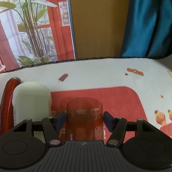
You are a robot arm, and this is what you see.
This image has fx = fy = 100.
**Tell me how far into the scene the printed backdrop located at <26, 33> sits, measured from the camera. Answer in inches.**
16 in

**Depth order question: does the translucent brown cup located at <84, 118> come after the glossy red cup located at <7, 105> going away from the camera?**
No

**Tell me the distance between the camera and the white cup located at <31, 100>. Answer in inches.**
6 in

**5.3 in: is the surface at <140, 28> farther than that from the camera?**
Yes

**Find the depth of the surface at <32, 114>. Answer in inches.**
5 in

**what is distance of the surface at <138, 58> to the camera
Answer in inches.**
14 in

